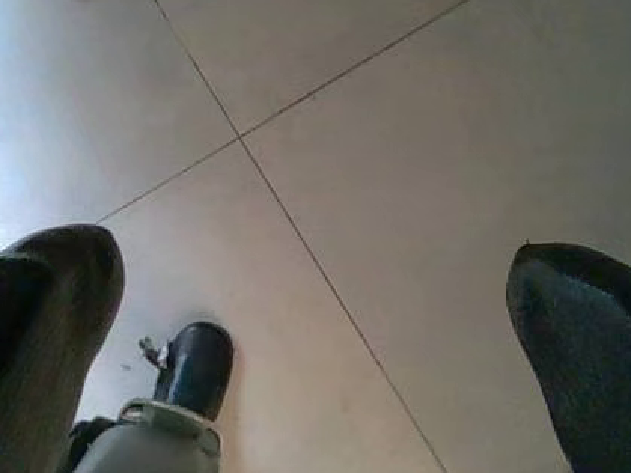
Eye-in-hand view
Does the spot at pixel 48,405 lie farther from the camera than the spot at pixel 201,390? no
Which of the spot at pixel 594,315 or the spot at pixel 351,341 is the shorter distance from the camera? the spot at pixel 594,315
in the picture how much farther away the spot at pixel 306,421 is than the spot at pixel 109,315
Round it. 55 centimeters
